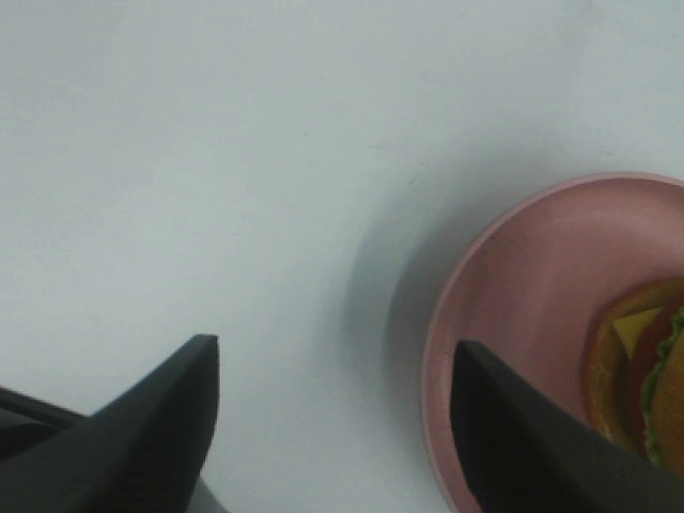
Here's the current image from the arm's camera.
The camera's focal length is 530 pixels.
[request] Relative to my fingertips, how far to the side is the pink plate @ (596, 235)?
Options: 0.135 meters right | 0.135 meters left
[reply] 0.135 meters right
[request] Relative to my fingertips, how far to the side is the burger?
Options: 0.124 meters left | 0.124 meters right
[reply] 0.124 meters right
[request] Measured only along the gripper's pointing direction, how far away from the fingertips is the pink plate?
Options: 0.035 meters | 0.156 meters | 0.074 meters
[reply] 0.156 meters
